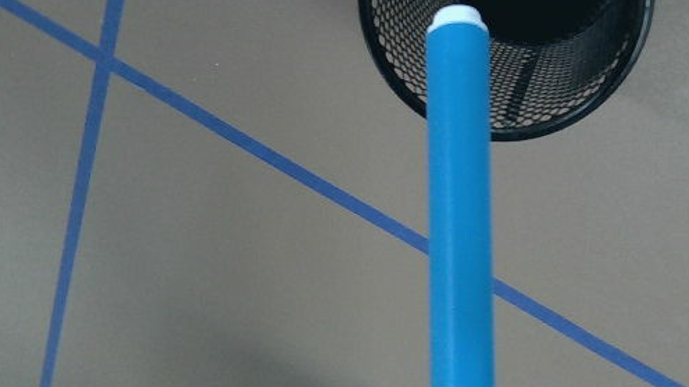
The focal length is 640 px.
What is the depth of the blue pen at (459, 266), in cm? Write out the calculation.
Actual size ≈ 1.4 cm
Opposite edges: (430, 267), (491, 266)
Size in the image = √((491 − 430)² + (267 − 266)²) = 61 px
Depth = focal length × actual size / size in the image = 640 × 1.4 / 61 = 14.7 cm
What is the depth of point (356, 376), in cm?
44.7
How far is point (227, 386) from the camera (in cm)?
49.3
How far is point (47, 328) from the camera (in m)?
0.522
